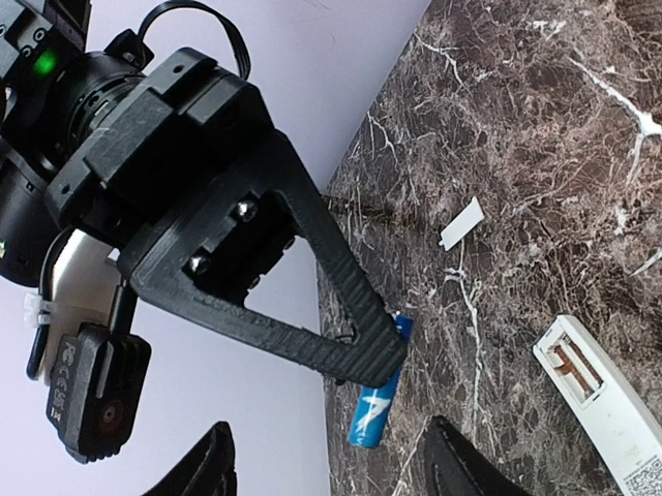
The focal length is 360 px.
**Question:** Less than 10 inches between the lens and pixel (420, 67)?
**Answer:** No.

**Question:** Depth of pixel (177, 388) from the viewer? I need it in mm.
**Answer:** 539 millimetres.

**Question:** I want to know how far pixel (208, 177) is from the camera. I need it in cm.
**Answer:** 9.9 centimetres.

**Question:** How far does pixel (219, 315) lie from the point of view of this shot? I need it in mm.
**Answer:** 94 millimetres.

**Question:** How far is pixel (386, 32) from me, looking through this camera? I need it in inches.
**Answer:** 21.8 inches.

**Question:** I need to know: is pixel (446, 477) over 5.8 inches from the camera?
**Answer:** No.

